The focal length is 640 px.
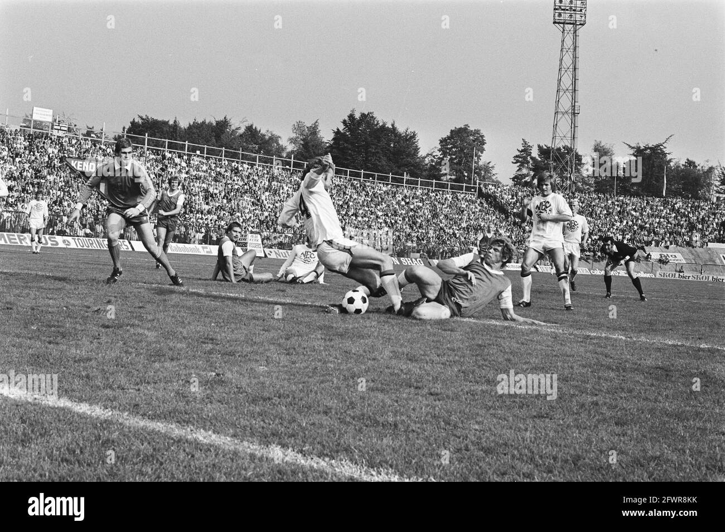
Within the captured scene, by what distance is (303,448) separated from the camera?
10.8 feet

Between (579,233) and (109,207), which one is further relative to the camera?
(579,233)

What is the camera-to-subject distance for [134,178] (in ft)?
35.0

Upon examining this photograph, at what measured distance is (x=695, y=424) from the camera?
4.09m

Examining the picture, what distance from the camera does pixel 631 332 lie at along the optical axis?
8609mm

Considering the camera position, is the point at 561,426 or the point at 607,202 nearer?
the point at 561,426

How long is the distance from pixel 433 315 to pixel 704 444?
4.75 m

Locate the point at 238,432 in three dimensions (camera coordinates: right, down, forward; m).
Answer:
(-0.67, 0.90, 3.48)

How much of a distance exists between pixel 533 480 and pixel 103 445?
2.11 m

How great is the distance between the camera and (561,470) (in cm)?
315

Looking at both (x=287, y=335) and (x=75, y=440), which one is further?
(x=287, y=335)

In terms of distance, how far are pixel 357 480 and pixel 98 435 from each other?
141cm

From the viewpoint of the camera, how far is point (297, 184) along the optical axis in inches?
1777

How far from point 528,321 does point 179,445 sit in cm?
639

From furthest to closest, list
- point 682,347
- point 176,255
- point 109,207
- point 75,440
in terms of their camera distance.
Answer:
point 176,255, point 109,207, point 682,347, point 75,440

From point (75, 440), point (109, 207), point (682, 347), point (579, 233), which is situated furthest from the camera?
point (579, 233)

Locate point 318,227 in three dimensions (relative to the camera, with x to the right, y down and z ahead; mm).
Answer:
(-600, -524, 8789)

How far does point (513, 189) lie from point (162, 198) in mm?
46787

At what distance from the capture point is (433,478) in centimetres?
294

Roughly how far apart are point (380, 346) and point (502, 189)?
179 feet

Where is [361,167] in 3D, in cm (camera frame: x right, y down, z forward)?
(-10, -1225, 7931)

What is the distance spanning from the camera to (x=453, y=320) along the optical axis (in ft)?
27.7

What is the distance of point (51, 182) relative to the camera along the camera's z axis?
106 feet
